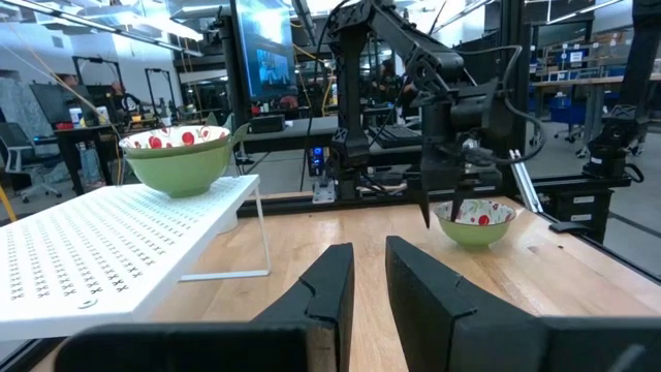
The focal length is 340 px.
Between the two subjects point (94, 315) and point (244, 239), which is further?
point (244, 239)

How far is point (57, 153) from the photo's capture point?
3777mm

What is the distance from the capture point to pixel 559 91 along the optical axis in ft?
13.918

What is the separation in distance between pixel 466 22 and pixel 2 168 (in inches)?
208.72

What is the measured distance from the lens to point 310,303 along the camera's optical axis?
6.4cm

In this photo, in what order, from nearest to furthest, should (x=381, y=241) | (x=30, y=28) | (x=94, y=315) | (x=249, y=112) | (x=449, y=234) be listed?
(x=94, y=315), (x=449, y=234), (x=381, y=241), (x=249, y=112), (x=30, y=28)

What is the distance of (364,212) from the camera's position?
730 mm

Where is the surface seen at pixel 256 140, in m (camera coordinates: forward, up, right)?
(1.174, 0.172, -0.269)

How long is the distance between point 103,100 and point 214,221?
4.356 meters

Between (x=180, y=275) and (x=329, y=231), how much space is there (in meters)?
0.430

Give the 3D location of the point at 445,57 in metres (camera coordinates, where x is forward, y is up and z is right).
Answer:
(0.486, 0.193, 0.164)

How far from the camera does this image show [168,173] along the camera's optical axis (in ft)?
1.182

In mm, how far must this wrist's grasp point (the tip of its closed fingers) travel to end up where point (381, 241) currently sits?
482

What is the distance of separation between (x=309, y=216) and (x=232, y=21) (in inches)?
25.38

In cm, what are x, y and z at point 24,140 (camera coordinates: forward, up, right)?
(359.0, 53.3, -335.4)

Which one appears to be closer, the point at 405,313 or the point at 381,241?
the point at 405,313

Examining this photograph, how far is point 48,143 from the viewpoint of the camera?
142.70 inches

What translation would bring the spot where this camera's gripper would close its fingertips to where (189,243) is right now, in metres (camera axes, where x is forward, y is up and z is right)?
(0.142, -0.022, -0.119)

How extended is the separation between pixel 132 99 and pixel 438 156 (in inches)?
173.77

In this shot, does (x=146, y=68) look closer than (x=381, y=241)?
No

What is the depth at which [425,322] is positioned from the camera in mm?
70

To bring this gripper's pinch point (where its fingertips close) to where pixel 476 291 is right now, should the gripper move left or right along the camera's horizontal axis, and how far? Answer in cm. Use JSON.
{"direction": "right", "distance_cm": 1.9}

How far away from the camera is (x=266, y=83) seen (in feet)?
3.732

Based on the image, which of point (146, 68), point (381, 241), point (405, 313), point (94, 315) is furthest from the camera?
point (146, 68)

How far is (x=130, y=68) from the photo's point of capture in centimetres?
420.3

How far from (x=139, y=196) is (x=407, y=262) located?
0.409 meters

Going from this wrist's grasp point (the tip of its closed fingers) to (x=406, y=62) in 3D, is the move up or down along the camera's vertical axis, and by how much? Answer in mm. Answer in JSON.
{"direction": "up", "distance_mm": 220}
